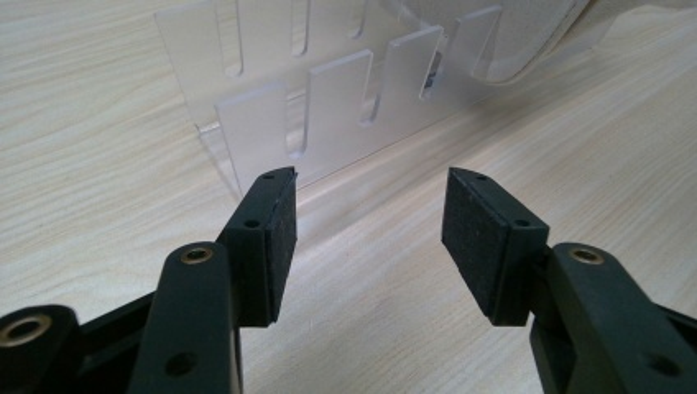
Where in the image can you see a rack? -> (x=329, y=107)
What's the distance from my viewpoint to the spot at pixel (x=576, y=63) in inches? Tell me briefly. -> 10.5 inches, roughly.
